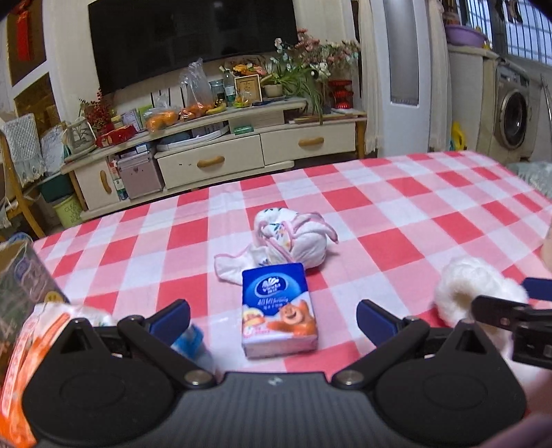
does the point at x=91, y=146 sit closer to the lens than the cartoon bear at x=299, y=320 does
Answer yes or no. no
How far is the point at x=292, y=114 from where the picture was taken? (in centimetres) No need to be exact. Somewhere near 118 centimetres.
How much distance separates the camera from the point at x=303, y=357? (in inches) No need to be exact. It's roughly 6 inches from the lens.
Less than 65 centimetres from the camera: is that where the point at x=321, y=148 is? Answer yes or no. no
